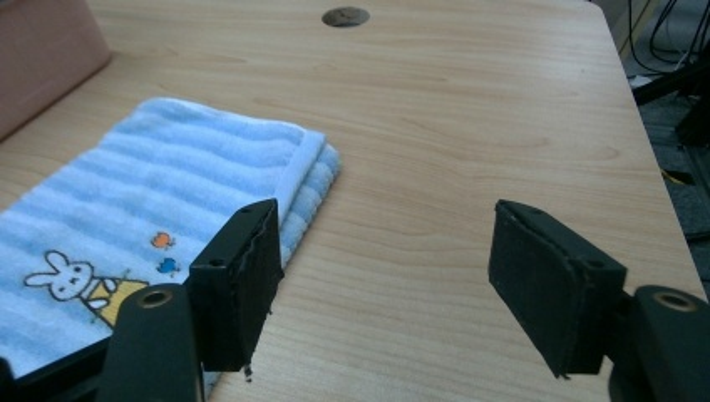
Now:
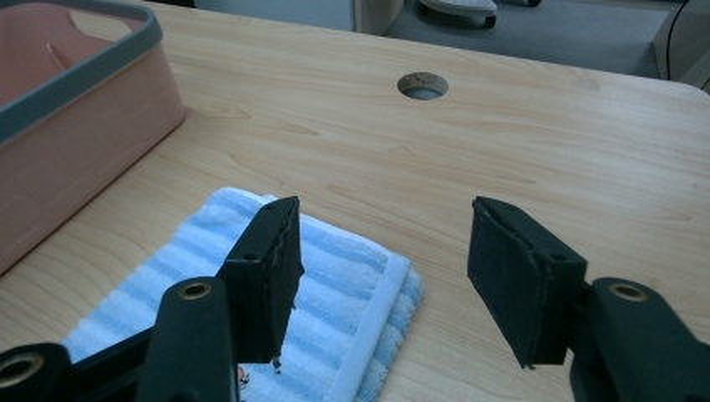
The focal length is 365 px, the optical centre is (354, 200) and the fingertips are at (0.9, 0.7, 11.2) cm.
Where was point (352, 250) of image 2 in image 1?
[271, 131]
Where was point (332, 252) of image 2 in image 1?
[254, 138]
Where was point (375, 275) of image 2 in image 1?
[292, 146]
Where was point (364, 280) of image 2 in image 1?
[281, 150]
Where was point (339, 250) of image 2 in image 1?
[259, 136]
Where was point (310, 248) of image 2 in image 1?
[234, 139]
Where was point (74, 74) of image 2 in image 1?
out of view
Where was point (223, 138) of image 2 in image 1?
[151, 72]
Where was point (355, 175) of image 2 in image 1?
[280, 88]
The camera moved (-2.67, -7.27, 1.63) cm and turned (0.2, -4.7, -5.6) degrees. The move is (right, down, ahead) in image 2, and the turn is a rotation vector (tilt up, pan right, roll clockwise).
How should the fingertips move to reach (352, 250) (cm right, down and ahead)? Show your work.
In image 1: (271, 131)
Lens distortion: small
Without the rotation = (271, 131) rotated by (-0.2, 4.7, 5.6) degrees = (309, 127)
Parallax in y = 127 - 250 = -123 px
Pixels from centre = 127 - 200 = -73 px
Depth = (focal length × move down - pixels from centre × move ahead) / parallax = (365 × (-7.27) - (-73) × 1.63) / (-123) = (-2653.55 - (-118.99)) / (-123) = -2534.56 / (-123) = 20.6 cm
Right of the camera = (x - centre x) × depth / focal length = (352 - 354) × 20.6 / 365 = -0.1 cm
Down from the camera = (y - centre y) × depth / focal length = (250 - 200) × 20.6 / 365 = 2.8 cm
Offset = (right, down, depth) - fingertips = (-0.1, 2.8, 20.6) - (0.9, 0.7, 11.2) = (-1.0, 2.1, 9.4) cm
Between the fingers? no
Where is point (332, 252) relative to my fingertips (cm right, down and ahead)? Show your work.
In image 1: (254, 138)
Lens distortion: small
Without the rotation = (254, 138) rotated by (-0.2, 4.7, 5.6) degrees = (292, 133)
Parallax in y = 133 - 252 = -119 px
Pixels from centre = 133 - 200 = -67 px
Depth = (focal length × move down - pixels from centre × move ahead) / parallax = (365 × (-7.27) - (-67) × 1.63) / (-119) = (-2653.55 - (-109.21)) / (-119) = -2544.34 / (-119) = 21.4 cm
Right of the camera = (x - centre x) × depth / focal length = (332 - 354) × 21.4 / 365 = -1.3 cm
Down from the camera = (y - centre y) × depth / focal length = (252 - 200) × 21.4 / 365 = 3.0 cm
Offset = (right, down, depth) - fingertips = (-1.3, 3.0, 21.4) - (0.9, 0.7, 11.2) = (-2.2, 2.3, 10.2) cm
Between the fingers? no
